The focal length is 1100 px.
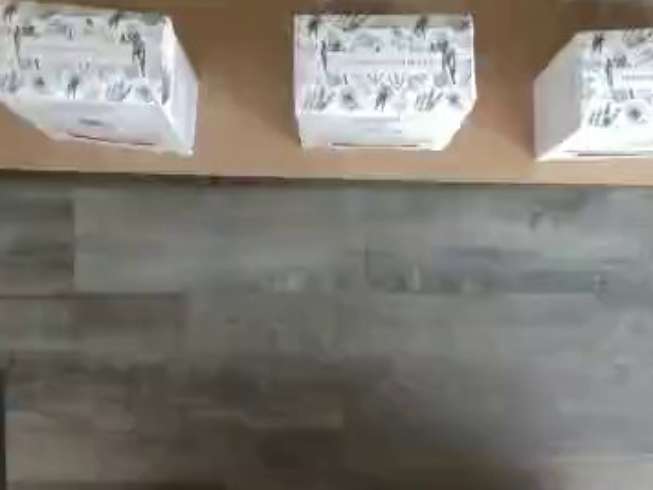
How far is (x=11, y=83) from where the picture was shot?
2.525 feet

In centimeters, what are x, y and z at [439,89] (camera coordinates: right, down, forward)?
(7.8, -10.7, 77.9)

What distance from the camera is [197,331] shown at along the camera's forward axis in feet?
3.301

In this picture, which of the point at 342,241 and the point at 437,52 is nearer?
the point at 437,52

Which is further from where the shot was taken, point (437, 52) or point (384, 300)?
point (384, 300)

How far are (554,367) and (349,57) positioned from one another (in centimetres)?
38.1

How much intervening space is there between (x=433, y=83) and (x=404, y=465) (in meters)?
0.381

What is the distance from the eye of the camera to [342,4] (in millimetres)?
959

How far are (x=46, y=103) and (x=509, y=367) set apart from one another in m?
0.475

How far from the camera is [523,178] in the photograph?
0.958m

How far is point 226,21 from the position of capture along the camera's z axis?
0.962m

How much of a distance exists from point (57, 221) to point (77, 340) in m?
0.111

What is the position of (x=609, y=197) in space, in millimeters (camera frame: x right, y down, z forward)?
(258, -43, 1020)

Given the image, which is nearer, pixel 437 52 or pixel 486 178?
pixel 437 52

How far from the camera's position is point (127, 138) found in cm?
89.9

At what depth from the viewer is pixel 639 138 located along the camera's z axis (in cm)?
82.9

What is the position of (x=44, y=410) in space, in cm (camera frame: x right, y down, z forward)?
(-25.7, 15.0, 99.7)

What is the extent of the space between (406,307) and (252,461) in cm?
19.9

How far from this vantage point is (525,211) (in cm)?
101.9

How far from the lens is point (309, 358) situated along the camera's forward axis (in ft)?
3.295

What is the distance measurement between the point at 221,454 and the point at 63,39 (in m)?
0.410
